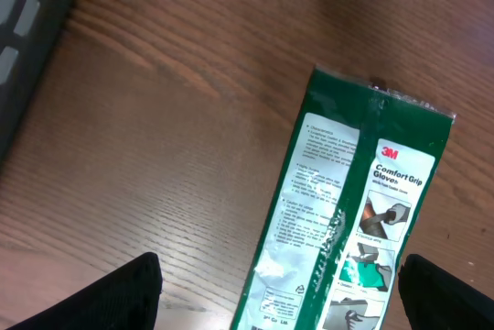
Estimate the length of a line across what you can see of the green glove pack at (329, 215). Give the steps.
True size ~ 13.4 cm
Opposite edges: (273, 197), (406, 240)
Apparent size = sqrt((406 - 273)**2 + (240 - 197)**2) = 140 px
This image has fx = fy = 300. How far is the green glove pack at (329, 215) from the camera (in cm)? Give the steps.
Distance = focal length * true size / apparent size = 300 * 13.4 / 140 = 28.7 cm
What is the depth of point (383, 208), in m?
0.267
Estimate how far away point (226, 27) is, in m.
0.260
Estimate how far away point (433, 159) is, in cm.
27.3
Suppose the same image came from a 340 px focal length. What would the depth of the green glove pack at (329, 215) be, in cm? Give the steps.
Distance = focal length * true size / apparent size = 340 * 13.4 / 140 = 32.5 cm
